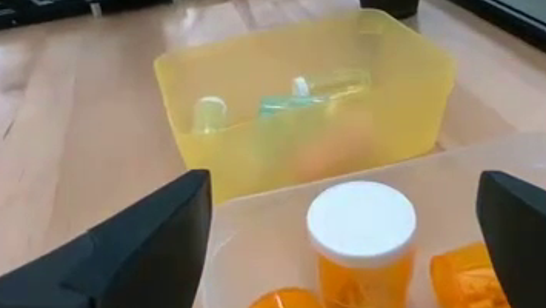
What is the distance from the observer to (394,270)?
0.205 metres

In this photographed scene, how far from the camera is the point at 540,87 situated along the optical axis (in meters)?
0.406

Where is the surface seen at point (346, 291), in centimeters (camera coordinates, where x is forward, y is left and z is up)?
(21.2, -3.1, -5.7)

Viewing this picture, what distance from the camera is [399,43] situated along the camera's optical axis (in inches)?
15.19

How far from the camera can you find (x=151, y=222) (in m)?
0.084

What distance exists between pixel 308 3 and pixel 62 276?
24.22 inches

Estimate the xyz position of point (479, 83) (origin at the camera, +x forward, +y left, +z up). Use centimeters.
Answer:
(41.8, -17.8, 6.0)

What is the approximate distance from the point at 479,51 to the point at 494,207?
0.416 metres

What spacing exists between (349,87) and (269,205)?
0.522ft

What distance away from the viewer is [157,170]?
13.93 inches

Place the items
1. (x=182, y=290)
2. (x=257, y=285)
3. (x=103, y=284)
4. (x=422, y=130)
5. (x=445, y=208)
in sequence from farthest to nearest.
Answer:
(x=422, y=130)
(x=445, y=208)
(x=257, y=285)
(x=182, y=290)
(x=103, y=284)

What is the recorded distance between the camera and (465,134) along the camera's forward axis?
1.176 feet

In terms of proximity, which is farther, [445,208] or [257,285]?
[445,208]

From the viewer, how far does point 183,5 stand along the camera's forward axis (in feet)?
2.219

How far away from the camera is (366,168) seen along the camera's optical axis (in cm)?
35.0

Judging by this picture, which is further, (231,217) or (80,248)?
(231,217)

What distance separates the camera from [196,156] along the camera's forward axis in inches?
11.73

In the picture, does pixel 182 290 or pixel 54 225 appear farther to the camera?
pixel 54 225

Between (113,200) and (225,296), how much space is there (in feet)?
0.368

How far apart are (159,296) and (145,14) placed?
2.054 ft

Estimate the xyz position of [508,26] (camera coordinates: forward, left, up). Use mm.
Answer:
(501, -247, 133)

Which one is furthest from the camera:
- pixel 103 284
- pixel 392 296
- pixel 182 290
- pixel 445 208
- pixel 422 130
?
pixel 422 130

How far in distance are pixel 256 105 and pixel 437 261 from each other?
21.6 cm
